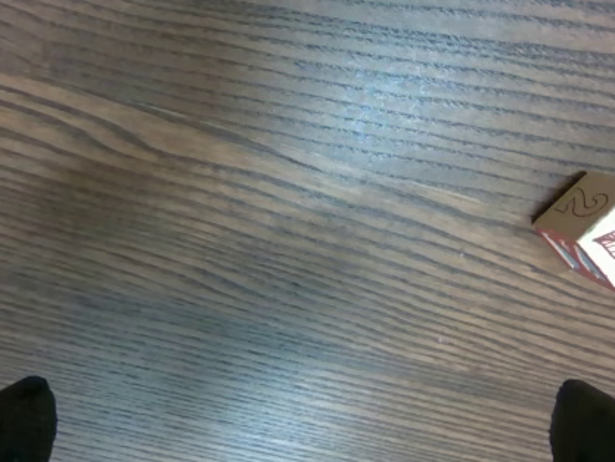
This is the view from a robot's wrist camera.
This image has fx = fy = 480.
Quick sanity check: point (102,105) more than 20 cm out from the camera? No
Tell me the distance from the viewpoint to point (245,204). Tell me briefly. I'd estimate 18.4 cm.
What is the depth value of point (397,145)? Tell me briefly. 18.5 cm from the camera.
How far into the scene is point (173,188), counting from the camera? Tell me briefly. Estimated at 18.1 cm.
